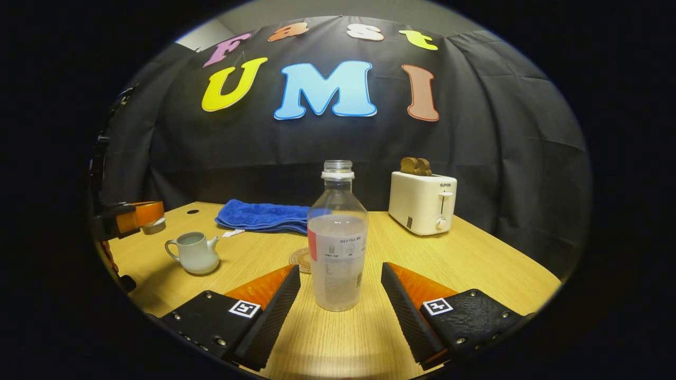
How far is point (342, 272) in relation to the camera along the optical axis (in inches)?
5.52

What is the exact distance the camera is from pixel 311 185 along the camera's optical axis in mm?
576

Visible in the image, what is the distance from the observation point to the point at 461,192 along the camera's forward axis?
0.55 m

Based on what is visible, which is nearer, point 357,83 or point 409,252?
point 409,252

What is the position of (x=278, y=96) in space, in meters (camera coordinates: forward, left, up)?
(0.511, 0.227, 0.416)

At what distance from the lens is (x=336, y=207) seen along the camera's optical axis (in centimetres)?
13.8

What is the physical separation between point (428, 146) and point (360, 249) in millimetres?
561

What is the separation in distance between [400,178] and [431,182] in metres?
0.13

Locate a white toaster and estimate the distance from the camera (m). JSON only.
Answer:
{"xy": [422, 203], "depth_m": 0.352}

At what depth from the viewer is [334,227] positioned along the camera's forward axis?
0.13 meters

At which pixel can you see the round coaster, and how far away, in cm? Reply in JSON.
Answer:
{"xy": [301, 259], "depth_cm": 26.7}

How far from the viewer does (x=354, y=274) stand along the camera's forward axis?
146 millimetres

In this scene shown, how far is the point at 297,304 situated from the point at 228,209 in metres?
0.45

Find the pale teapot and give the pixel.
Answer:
(194,253)

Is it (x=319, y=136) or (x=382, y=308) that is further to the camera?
(x=319, y=136)

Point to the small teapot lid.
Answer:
(155,226)

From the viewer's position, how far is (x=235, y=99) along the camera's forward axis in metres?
0.50

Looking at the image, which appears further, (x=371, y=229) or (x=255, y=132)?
(x=255, y=132)

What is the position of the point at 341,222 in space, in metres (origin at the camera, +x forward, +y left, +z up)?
(0.134, -0.003, -0.026)

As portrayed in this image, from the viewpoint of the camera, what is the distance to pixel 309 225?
0.15 meters

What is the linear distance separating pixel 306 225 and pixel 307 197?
229 millimetres
